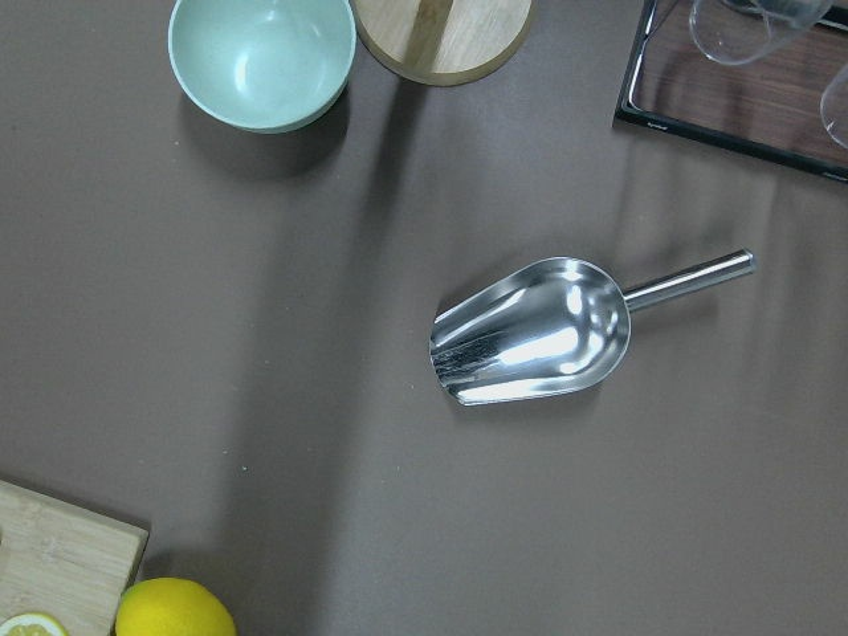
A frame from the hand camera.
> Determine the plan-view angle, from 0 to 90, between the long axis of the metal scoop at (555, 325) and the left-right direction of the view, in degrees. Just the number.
26
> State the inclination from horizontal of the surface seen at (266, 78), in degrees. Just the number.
2
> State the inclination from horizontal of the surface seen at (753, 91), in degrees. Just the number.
1
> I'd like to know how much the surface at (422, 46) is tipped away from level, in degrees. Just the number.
3
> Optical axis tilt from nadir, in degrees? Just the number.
4
